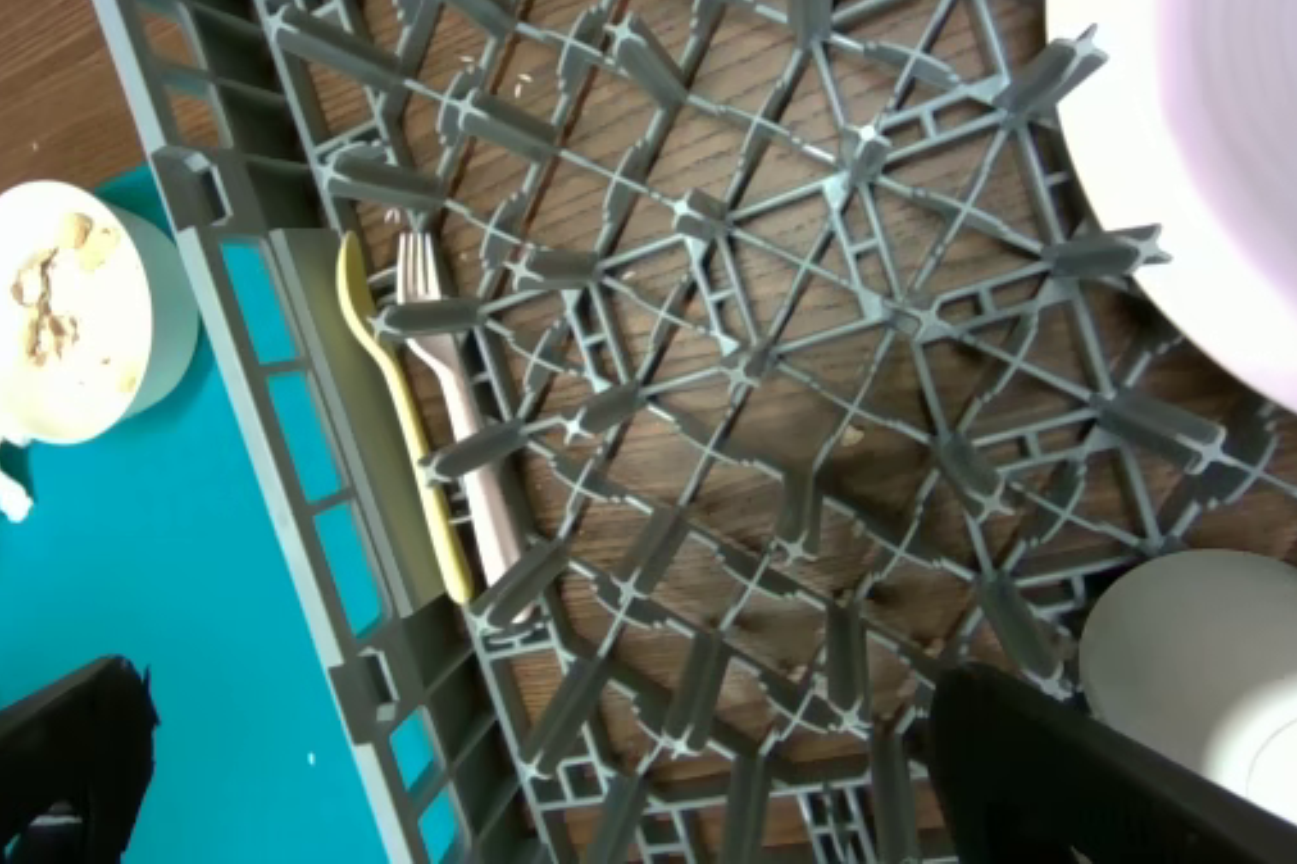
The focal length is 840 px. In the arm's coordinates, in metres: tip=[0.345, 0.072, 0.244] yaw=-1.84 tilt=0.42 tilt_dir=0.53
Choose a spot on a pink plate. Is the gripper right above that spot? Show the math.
Pink plate: at (1216, 121)
Going straight down, the gripper lands at: (731, 408)
Error right in the picture ~ 0.140 m
Error up in the picture ~ 0.097 m
Picture right, in the arm's axes = (cos(yaw), sin(yaw)) = (cos(-1.84), sin(-1.84)) = (-0.266, -0.964)
Picture up, in the arm's axes = (-sin(yaw), cos(yaw)) = (0.964, -0.266)
Move = error right * picture right + error up * picture up = 0.140 * (-0.266, -0.964) + 0.097 * (0.964, -0.266) = (0.056, -0.161) m
New position = tip + move = (0.345, 0.072) + (0.056, -0.161) = (0.401, -0.089) m
Length of the move = sqrt(0.056**2 + (-0.161)**2) = 0.170 m
Lined up (within 0.02 m)? 0.170 >= 0.02, so no
